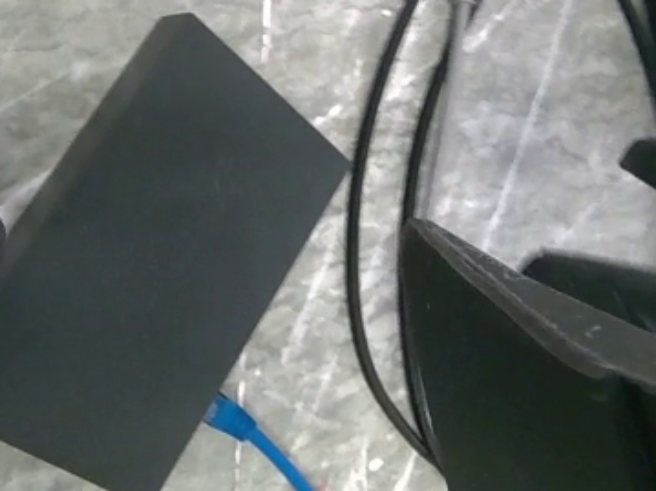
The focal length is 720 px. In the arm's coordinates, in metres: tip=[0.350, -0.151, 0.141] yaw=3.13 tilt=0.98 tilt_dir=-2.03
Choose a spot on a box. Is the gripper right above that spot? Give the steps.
Box: at (201, 252)
Where the gripper would land: (19, 180)
Error right in the image ≈ 0.061 m
Error up in the image ≈ -0.027 m
Image right, in the arm's axes = (cos(yaw), sin(yaw)) = (cos(3.13), sin(3.13)) = (-1.000, 0.012)
Image up, in the arm's axes = (-sin(yaw), cos(yaw)) = (-0.012, -1.000)
Move = error right × image right + error up × image up = 0.061 × (-1.000, 0.012) + (-0.027) × (-0.012, -1.000) = (-0.061, 0.028) m
Target = tip + move = (0.350, -0.151) + (-0.061, 0.028) = (0.289, -0.123) m
Length of the move = √((-0.061)² + 0.028²) = 0.067 m
Lined up (within 0.02 m)? 0.067 ≥ 0.02, so no
